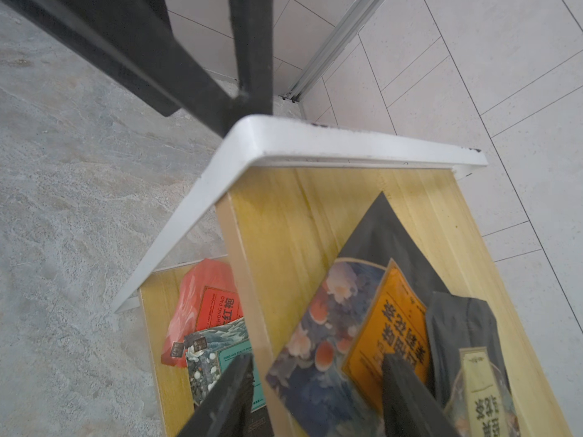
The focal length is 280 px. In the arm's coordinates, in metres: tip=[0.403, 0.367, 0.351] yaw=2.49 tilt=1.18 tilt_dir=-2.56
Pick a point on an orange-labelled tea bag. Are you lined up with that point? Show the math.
Orange-labelled tea bag: at (365, 330)
Where the gripper would land if lowered straight down: (317, 366)
Error right in the image: about 0.006 m
Error up in the image: about 0.008 m
Image right, in the arm's axes = (cos(yaw), sin(yaw)) = (cos(2.49), sin(2.49)) = (-0.795, 0.606)
Image up, in the arm's axes = (-sin(yaw), cos(yaw)) = (-0.606, -0.795)
Move = error right * image right + error up * image up = 0.006 * (-0.795, 0.606) + 0.008 * (-0.606, -0.795) = (-0.010, -0.003) m
New position = tip + move = (0.403, 0.367) + (-0.010, -0.003) = (0.393, 0.364) m
Length of the move = sqrt((-0.010)^2 + (-0.003)^2) = 0.010 m
Lined up (within 0.02 m)? 0.010 < 0.02, so yes
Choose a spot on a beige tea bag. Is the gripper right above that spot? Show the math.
Beige tea bag: at (485, 391)
Where the gripper would land if lowered straight down: (317, 366)
Error right in the image: about 0.079 m
Error up in the image: about -0.004 m
Image right, in the arm's axes = (cos(yaw), sin(yaw)) = (cos(2.49), sin(2.49)) = (-0.795, 0.606)
Image up, in the arm's axes = (-sin(yaw), cos(yaw)) = (-0.606, -0.795)
Move = error right * image right + error up * image up = 0.079 * (-0.795, 0.606) + (-0.004) * (-0.606, -0.795) = (-0.060, 0.051) m
New position = tip + move = (0.403, 0.367) + (-0.060, 0.051) = (0.343, 0.418) m
Length of the move = sqrt((-0.060)^2 + 0.051^2) = 0.079 m
Lined up (within 0.02 m)? 0.079 >= 0.02, so no
